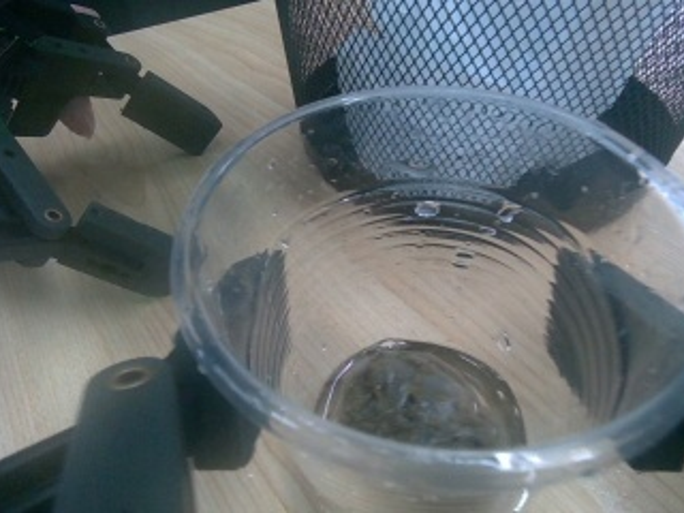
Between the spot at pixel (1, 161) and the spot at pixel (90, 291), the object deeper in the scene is the spot at pixel (90, 291).
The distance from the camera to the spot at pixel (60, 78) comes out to 18.8 cm.
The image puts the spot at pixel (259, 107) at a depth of 27.8 cm.
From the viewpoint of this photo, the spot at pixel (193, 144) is 23.9 cm away.
